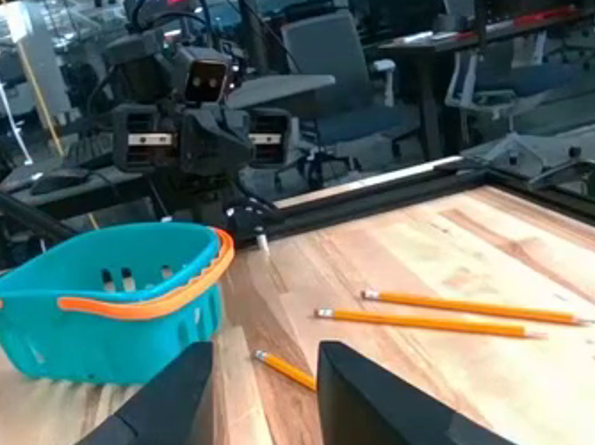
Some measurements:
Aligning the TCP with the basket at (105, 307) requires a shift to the left.
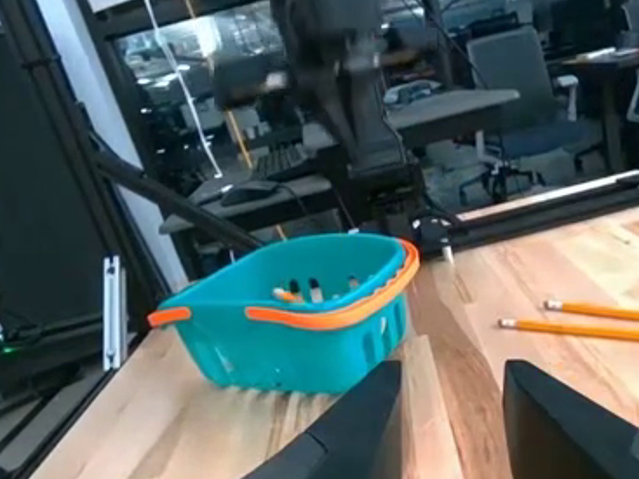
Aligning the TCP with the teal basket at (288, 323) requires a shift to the left.
